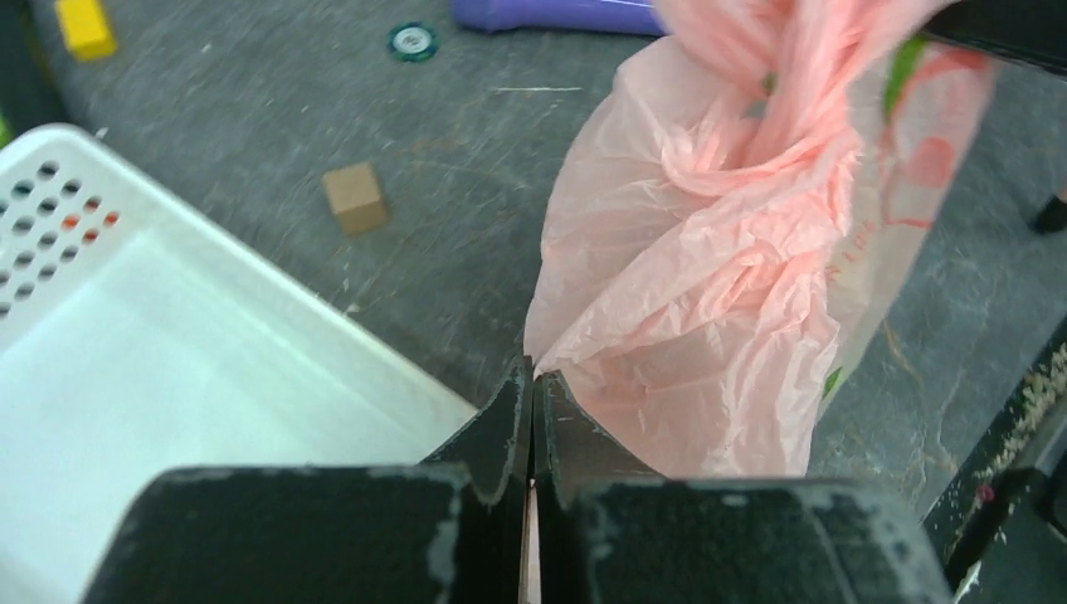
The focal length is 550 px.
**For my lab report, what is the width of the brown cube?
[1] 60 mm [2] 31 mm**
2

